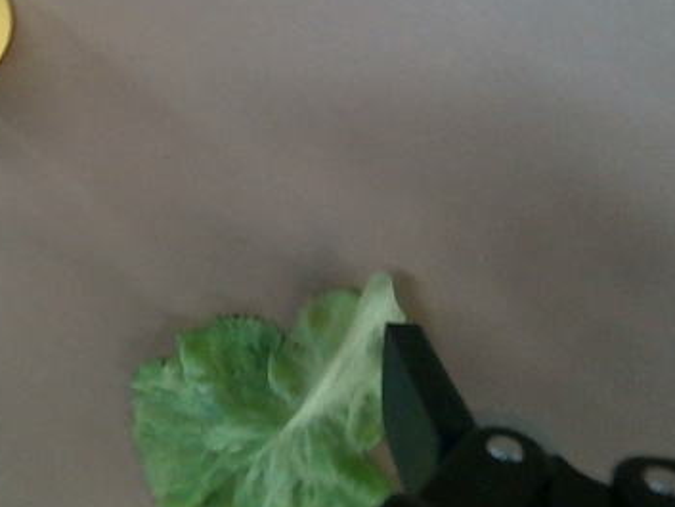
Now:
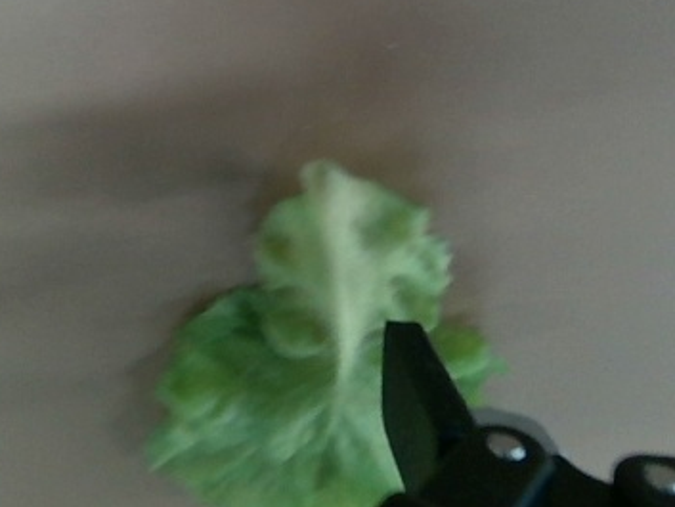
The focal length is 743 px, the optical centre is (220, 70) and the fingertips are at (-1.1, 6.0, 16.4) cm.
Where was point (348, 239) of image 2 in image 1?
[366, 335]
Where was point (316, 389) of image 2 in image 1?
[266, 423]
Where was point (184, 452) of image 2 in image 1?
[160, 390]
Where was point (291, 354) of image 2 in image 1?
[271, 386]
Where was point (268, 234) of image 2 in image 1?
[319, 304]
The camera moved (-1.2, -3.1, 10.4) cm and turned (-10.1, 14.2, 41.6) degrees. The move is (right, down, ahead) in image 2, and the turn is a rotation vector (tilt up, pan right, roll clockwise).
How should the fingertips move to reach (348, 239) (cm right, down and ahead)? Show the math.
In image 1: (366, 335)
Lens distortion: small
Corrected for the turn = (366, 335) rotated by (10.1, -14.2, -41.6) degrees = (278, 109)
Shift in y = 109 − 239 = -130 px
Pixels from centre = 109 − 70 = 39 px
Depth = (focal length × move down − pixels from centre × move ahead) ÷ shift = (743 × (-3.1) − 39 × 10.4) ÷ (-130) = (-2303.3 − 405.6) ÷ (-130) = -2708.9 ÷ (-130) = 20.8 cm
Right of the camera = (x − centre x) × depth ÷ focal length = (348 − 220) × 20.8 ÷ 743 = 3.6 cm
Down from the camera = (y − centre y) × depth ÷ focal length = (239 − 70) × 20.8 ÷ 743 = 4.7 cm
From the fingertips = (right, down, depth) − fingertips = (3.6, 4.7, 20.8) − (-1.1, 6.0, 16.4) = (4.7, -1.3, 4.4) cm
If I closed now, would that point be between the fingertips? no
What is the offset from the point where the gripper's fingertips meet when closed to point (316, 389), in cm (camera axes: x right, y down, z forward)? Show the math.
In image 1: (266, 423)
Lens distortion: small
Corrected for the turn = (266, 423) rotated by (10.1, -14.2, -41.6) degrees = (262, 231)
Shift in y = 231 − 389 = -158 px
Pixels from centre = 231 − 70 = 161 px
Depth = (focal length × move down − pixels from centre × move ahead) ÷ shift = (743 × (-3.1) − 161 × 10.4) ÷ (-158) = (-2303.3 − 1674.4) ÷ (-158) = -3977.7 ÷ (-158) = 25.2 cm
Right of the camera = (x − centre x) × depth ÷ focal length = (316 − 220) × 25.2 ÷ 743 = 3.3 cm
Down from the camera = (y − centre y) × depth ÷ focal length = (389 − 70) × 25.2 ÷ 743 = 10.8 cm
From the fingertips = (right, down, depth) − fingertips = (3.3, 10.8, 25.2) − (-1.1, 6.0, 16.4) = (4.4, 4.8, 8.8) cm
If I closed now, would that point be between the fingertips? no
